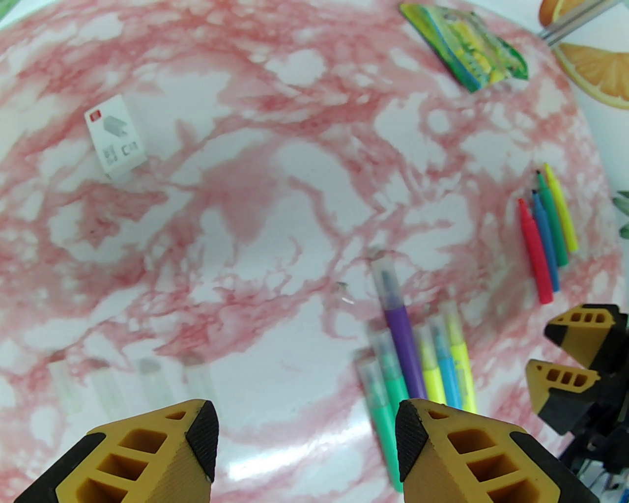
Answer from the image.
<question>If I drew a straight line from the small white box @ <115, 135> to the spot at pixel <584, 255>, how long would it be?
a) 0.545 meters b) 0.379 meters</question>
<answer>a</answer>
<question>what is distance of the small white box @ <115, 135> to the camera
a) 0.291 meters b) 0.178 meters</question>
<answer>b</answer>
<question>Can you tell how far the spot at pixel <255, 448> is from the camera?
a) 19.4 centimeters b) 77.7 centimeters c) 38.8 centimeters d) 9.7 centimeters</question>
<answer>a</answer>
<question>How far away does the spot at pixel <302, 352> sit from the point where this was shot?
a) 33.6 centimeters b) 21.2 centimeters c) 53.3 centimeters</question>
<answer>b</answer>
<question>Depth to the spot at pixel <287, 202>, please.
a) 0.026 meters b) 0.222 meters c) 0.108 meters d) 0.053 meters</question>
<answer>b</answer>
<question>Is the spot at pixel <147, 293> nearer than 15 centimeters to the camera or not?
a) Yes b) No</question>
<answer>b</answer>
